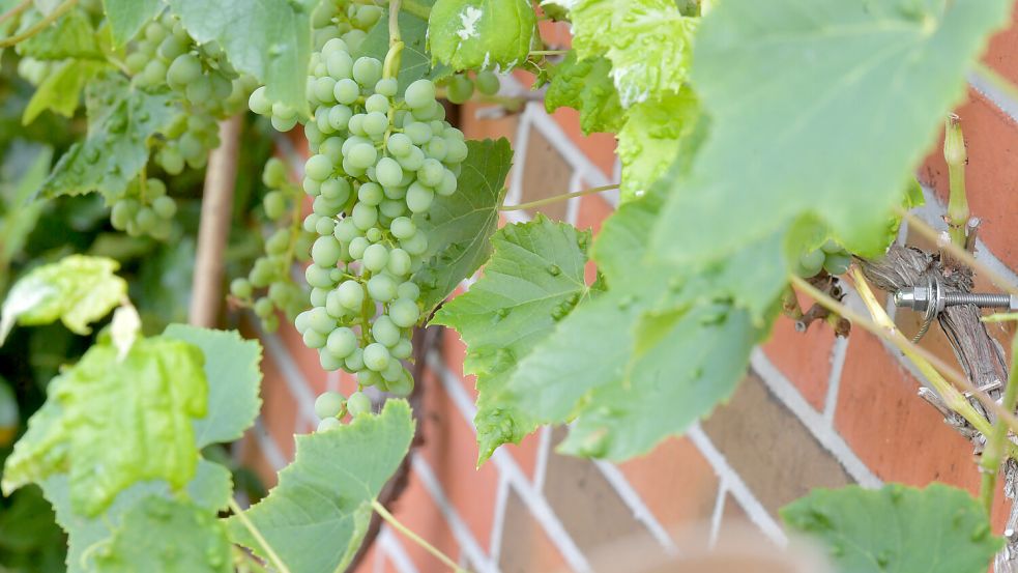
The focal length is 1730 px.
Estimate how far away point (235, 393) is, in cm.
72.8
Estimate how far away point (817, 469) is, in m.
1.024
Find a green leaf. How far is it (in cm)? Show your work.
Position in the image: (515, 316)
Edge pixels: (477, 461), (548, 221)
Span in pixels = sqrt((548 - 477)^2 + (461 - 221)^2) = 250 px
Real span: about 12.3 cm
Distance = focal length * real span / span in pixels = 1730 * 12.3 / 250 = 85.1 cm
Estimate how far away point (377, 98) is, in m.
0.817
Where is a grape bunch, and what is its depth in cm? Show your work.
Position in the image: (369, 212)
Edge pixels: (353, 408), (375, 60)
Span in pixels = sqrt((375 - 353)^2 + (408 - 60)^2) = 349 px
Real span: about 16.8 cm
Distance = focal length * real span / span in pixels = 1730 * 16.8 / 349 = 83.3 cm
